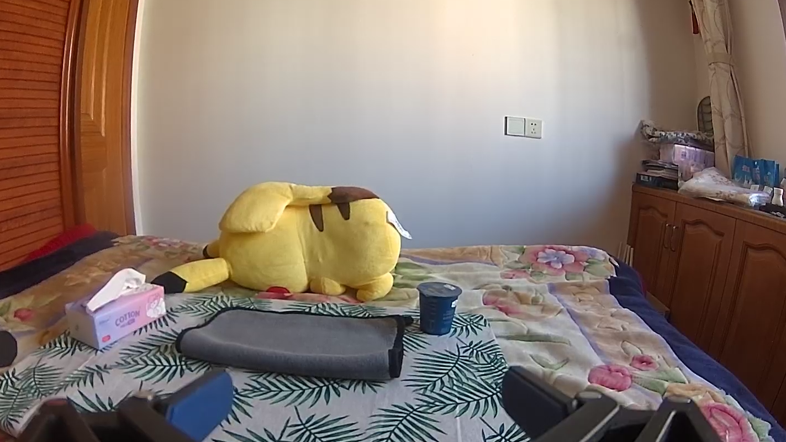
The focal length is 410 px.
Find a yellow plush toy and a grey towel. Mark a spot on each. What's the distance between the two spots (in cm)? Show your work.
Yellow plush toy: at (322, 240), depth ≈ 81.7 cm
Grey towel: at (283, 342), depth ≈ 54.3 cm
Offset across the image ≈ 16.4 cm
Depth offset = 81.7 − 54.3 = 27.4 cm
Distance = √(offset across the image² + depth offset²) = √(16.4² + 27.4²) = 31.9 cm
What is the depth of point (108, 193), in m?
1.693
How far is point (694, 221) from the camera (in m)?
1.156
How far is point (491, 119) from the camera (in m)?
1.659
